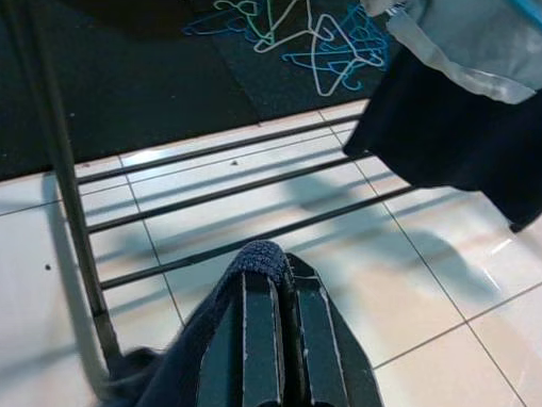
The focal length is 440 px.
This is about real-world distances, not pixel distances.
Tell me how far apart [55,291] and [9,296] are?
8.0 centimetres

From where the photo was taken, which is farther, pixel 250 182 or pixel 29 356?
pixel 250 182

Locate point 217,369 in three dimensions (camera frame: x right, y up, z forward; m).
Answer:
(-0.009, -0.027, 0.070)

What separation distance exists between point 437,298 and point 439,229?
18.8 cm

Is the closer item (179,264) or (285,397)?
(285,397)

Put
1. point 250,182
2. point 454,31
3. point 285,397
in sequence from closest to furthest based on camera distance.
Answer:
point 285,397
point 454,31
point 250,182

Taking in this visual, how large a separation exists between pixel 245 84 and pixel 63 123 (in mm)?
856

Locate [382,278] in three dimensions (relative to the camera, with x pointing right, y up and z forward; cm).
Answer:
(24.2, -16.2, 94.4)

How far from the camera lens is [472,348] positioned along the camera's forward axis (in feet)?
2.95

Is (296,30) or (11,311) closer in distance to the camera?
(11,311)

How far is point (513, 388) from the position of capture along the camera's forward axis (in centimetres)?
87.5

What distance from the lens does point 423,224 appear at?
1.06 m

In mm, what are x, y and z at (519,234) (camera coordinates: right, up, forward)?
(613, -78, 1092)

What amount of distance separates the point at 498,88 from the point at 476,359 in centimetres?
65.0

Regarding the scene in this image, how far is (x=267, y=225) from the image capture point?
3.124 ft

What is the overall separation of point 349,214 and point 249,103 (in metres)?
0.40

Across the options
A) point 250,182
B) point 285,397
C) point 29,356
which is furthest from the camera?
point 250,182

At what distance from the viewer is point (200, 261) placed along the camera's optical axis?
33.86 inches

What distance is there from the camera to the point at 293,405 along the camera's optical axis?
0.07 meters

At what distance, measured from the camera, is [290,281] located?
0.09 m

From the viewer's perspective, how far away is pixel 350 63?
133.2 cm

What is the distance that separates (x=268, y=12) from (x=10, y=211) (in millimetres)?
967

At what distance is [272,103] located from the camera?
1.17 m
